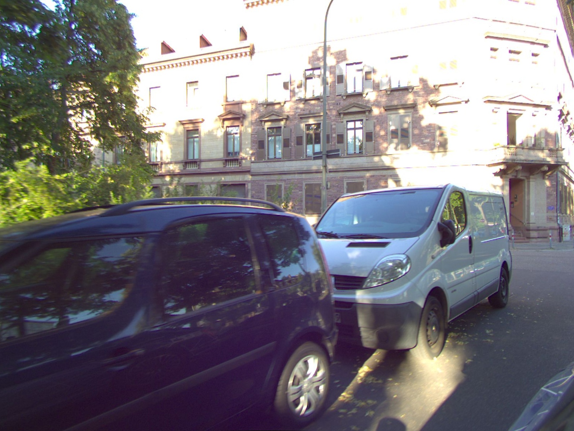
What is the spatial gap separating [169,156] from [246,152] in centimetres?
648

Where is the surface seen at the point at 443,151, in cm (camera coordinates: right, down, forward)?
(951, -376, 2233)

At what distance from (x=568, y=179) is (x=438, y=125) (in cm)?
1328

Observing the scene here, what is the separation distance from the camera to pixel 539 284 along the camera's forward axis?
26.1 ft

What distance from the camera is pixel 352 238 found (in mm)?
4411

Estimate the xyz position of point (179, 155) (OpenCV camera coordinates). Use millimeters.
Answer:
(-8401, -4475, 27184)

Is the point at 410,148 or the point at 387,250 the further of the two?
the point at 410,148

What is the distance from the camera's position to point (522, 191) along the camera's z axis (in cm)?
2335

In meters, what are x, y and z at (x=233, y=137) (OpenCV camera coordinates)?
(-3.99, -5.55, 26.18)

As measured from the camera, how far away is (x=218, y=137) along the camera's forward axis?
2635cm

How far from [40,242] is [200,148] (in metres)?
26.1

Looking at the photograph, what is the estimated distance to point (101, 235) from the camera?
1.82 m

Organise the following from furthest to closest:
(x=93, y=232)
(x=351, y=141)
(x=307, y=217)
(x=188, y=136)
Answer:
1. (x=188, y=136)
2. (x=351, y=141)
3. (x=307, y=217)
4. (x=93, y=232)

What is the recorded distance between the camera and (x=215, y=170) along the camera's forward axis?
26.1 metres

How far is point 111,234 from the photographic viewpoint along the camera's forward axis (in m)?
1.86

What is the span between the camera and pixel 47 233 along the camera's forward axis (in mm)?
1650

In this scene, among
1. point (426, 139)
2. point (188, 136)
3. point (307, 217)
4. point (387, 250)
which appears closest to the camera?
point (307, 217)

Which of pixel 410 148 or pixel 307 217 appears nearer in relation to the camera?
pixel 307 217

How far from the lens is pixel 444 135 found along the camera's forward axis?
22.3 meters

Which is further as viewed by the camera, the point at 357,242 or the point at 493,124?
the point at 493,124

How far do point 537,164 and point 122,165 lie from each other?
23515mm

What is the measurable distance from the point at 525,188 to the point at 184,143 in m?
23.5

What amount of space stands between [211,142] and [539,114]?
21814mm
